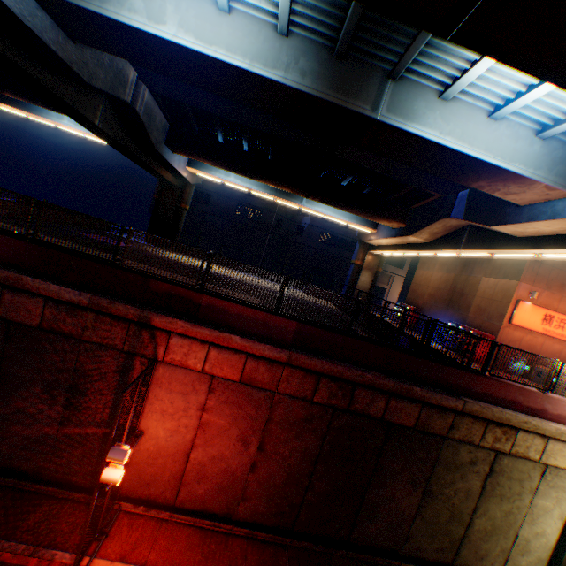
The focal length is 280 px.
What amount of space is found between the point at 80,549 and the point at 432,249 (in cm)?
2111

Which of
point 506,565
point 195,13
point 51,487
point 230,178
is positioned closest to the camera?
point 195,13

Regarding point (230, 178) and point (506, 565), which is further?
point (230, 178)

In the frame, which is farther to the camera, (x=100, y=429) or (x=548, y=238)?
(x=548, y=238)

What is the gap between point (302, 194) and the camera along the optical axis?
2098 centimetres

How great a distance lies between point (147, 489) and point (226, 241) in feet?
112

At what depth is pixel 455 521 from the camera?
9992 mm

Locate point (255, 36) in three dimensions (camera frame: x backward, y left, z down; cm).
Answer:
(-829, 82, -721)

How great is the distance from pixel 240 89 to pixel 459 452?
14.4 meters

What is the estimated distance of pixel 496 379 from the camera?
9727mm

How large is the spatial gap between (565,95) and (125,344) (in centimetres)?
1417

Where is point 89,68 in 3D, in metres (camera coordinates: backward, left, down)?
(-10.78, 7.36, -8.17)

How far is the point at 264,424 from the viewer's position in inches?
359

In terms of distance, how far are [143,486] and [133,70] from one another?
17.3 m

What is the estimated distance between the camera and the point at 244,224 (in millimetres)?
40375

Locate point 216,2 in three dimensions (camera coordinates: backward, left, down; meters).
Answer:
(-8.12, 1.92, -8.06)

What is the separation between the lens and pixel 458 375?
9586 millimetres

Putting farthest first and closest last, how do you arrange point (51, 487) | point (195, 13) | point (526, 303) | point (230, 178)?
point (230, 178) > point (526, 303) > point (51, 487) > point (195, 13)

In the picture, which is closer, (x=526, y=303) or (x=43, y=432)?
(x=43, y=432)

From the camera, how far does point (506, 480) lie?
9.96 meters

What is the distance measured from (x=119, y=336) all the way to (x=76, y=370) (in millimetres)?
1692

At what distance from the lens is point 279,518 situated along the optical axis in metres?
9.50

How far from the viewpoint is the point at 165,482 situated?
9078 mm
